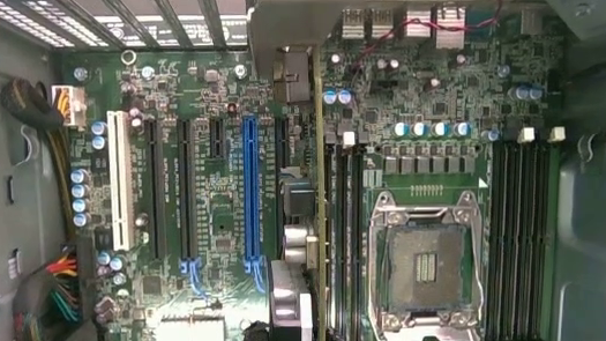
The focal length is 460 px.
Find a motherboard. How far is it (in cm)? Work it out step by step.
Pixel: (439, 167)
Edges: (74, 200), (555, 218)
Size in the image = √((555 - 74)² + (218 - 200)²) = 481 px
Physical size ≈ 31.7 cm
Distance from the camera = focal length × physical size / size in the image = 460 × 31.7 / 481 = 30.3 cm
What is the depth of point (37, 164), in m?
0.262
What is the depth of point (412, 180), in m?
0.298
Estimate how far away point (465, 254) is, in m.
0.303
